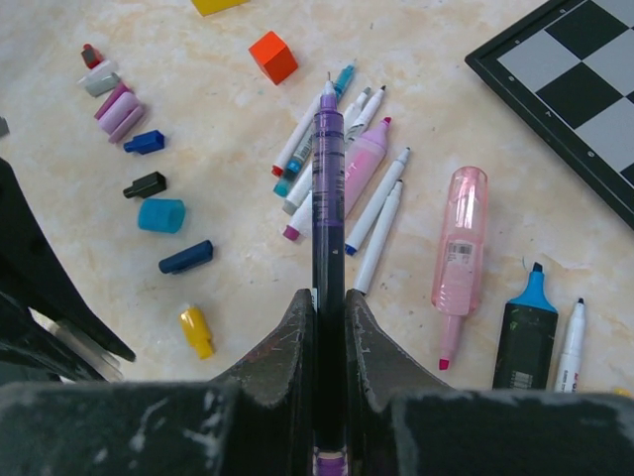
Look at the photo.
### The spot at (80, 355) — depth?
208 millimeters

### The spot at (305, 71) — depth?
351 millimeters

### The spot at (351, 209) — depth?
295 millimeters

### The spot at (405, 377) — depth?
76 millimeters

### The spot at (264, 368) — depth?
83 millimeters

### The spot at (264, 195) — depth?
324 millimeters

